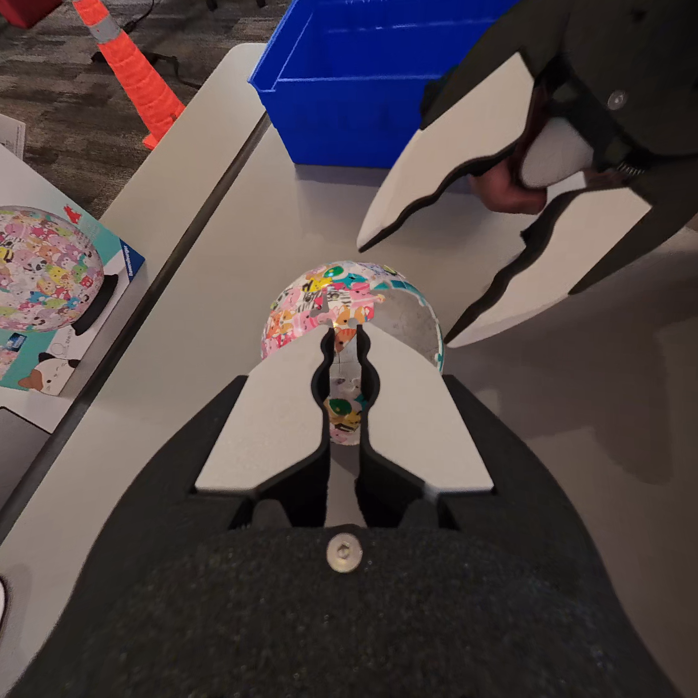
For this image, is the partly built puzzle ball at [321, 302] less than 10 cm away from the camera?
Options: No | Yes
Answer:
No
